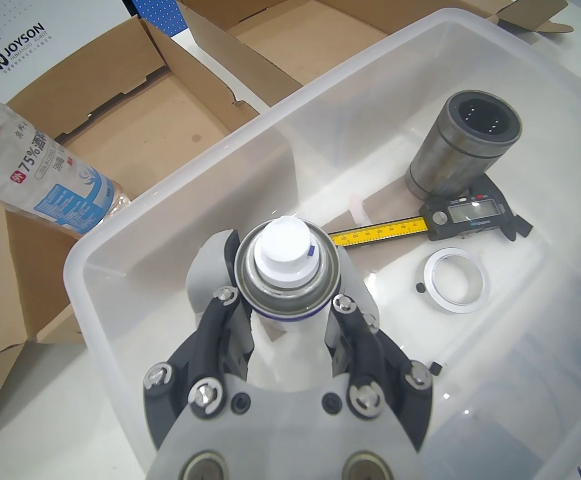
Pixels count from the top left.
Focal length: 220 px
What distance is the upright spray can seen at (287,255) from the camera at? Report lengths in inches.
Approximately 3.5 inches

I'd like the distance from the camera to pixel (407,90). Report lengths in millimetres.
Approximately 171 millimetres

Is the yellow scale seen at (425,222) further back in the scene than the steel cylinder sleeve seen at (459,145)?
Yes

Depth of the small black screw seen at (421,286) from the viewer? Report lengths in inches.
Approximately 6.6 inches

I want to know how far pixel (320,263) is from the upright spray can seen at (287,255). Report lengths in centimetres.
Approximately 2.1 centimetres

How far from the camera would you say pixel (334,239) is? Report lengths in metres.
Approximately 0.181 metres

